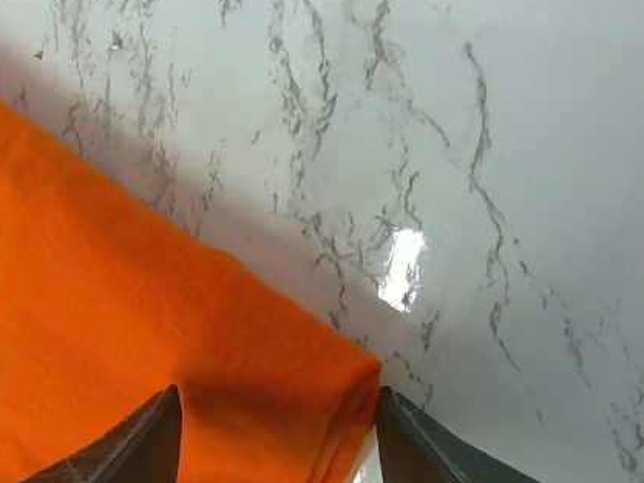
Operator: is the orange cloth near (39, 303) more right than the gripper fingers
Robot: Nope.
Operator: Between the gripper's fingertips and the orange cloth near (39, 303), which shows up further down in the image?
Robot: The gripper's fingertips.
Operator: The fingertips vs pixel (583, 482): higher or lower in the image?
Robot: Higher.
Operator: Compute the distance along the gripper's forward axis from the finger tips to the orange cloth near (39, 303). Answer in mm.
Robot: Approximately 55 millimetres.
